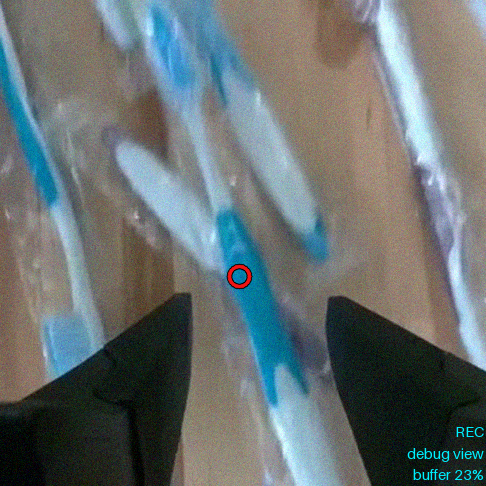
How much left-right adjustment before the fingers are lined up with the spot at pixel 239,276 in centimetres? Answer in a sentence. I'd say 0.4 cm to the left.
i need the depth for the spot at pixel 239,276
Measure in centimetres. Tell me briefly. Depth: 13.9 cm.
